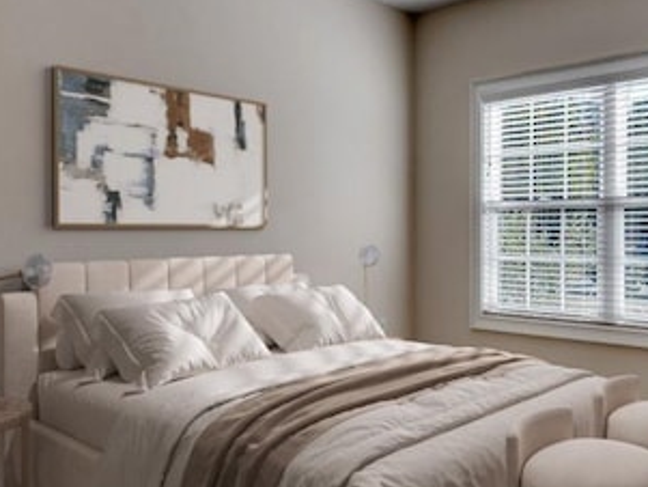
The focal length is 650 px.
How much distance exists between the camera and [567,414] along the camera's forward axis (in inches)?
77.8

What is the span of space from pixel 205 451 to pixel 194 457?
48 millimetres

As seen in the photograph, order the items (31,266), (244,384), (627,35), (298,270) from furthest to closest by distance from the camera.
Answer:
1. (298,270)
2. (627,35)
3. (31,266)
4. (244,384)

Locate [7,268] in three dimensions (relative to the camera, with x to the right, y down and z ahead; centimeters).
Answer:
(-139, 10, 324)

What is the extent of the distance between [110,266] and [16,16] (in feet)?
4.03

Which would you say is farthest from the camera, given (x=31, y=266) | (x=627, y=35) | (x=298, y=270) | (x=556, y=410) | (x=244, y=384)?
(x=298, y=270)

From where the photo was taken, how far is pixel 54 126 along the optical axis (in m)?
3.33

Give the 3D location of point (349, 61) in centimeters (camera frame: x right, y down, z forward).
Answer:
(20, -130, 462)

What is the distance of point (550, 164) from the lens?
4.25 metres

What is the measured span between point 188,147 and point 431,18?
230 centimetres

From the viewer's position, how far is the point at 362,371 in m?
2.65

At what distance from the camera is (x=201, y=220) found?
3859 millimetres

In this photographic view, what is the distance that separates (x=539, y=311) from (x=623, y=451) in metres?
2.67

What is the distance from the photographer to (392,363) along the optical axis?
2.82 m

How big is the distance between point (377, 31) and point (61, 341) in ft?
9.95

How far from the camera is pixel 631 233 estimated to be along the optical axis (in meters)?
3.79

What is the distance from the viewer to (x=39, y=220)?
10.9ft

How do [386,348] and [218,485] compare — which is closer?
[218,485]

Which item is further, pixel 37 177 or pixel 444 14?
pixel 444 14

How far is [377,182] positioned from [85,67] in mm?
2156

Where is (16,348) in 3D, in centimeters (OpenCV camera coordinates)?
(-128, 43, 308)

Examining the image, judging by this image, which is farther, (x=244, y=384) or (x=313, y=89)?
(x=313, y=89)

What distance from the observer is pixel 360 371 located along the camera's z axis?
8.73 ft
